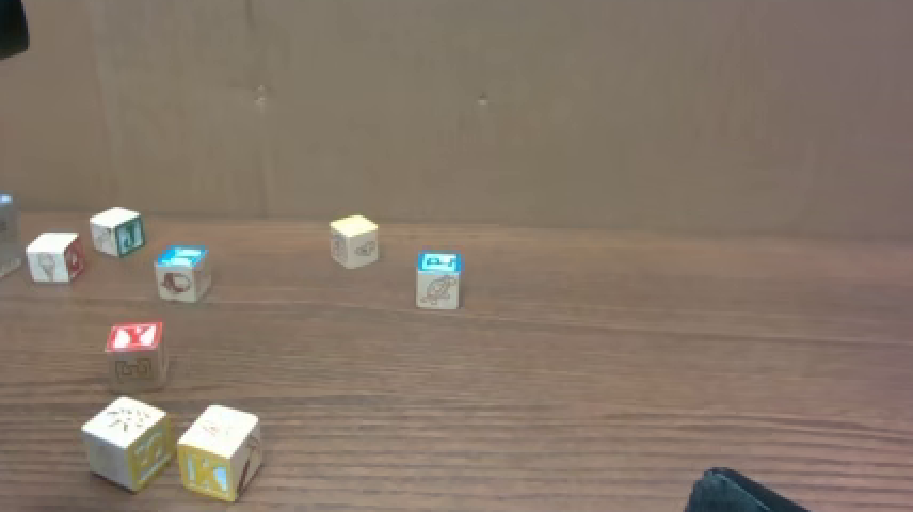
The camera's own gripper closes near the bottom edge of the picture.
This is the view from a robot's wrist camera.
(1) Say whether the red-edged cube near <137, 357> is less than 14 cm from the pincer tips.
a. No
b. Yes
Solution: a
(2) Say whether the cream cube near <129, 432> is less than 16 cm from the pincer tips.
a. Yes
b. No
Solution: b
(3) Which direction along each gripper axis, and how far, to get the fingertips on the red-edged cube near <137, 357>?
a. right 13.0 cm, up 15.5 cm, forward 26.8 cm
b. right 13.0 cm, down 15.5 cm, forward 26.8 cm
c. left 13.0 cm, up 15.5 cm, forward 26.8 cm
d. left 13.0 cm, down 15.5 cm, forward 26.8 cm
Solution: d
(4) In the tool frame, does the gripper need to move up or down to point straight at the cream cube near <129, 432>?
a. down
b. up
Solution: a
